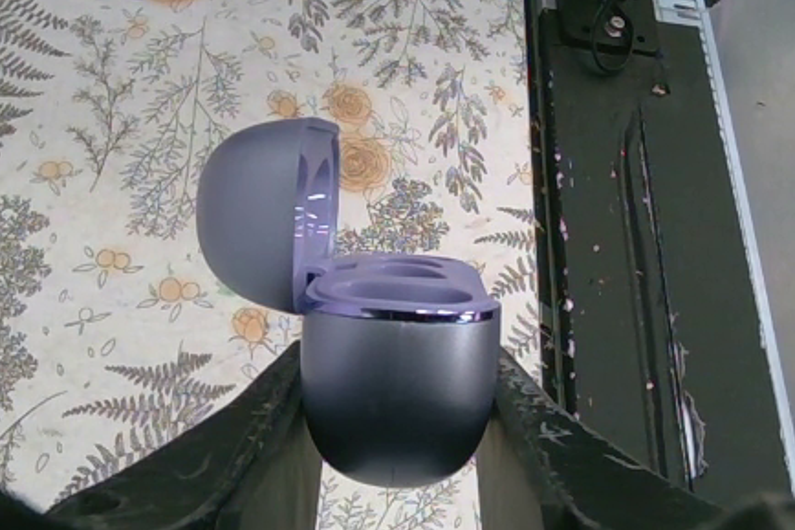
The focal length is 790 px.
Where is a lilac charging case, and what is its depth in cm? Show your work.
Location: (398, 309)
Opposite edges: (258, 125), (461, 465)
Apparent size = sqrt((461 - 258)^2 + (465 - 125)^2) = 396 px
Physical size: about 5.3 cm
Depth = focal length * physical size / apparent size = 790 * 5.3 / 396 = 10.6 cm
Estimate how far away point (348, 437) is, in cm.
10.5
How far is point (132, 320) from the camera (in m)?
0.39
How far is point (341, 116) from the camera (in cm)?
46.9
